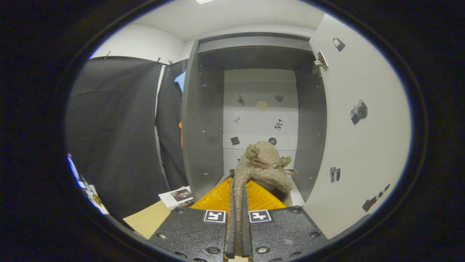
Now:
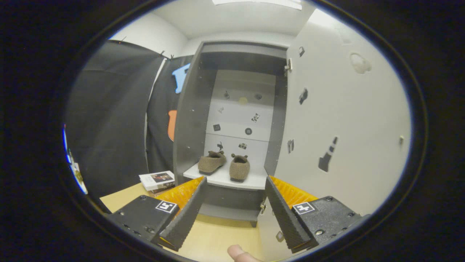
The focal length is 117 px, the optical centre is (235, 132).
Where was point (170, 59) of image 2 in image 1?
[170, 66]
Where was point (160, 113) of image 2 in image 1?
[170, 126]
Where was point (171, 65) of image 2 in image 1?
[172, 71]
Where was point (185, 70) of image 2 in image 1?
[185, 76]
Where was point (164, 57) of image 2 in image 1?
[162, 64]
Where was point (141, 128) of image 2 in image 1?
[153, 144]
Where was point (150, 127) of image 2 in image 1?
[162, 141]
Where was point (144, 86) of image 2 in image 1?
[147, 99]
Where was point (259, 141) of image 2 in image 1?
[285, 151]
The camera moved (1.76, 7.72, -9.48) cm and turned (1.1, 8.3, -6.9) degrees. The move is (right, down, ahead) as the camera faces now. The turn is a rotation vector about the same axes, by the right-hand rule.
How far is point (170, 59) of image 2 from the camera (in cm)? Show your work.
Match in image 1: (170, 66)
Lens distortion: too large to triangulate
Estimated depth ≈ 85.3 cm
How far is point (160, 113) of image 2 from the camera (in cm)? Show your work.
Match in image 1: (170, 126)
Lens distortion: too large to triangulate
Estimated depth ≈ 87.5 cm
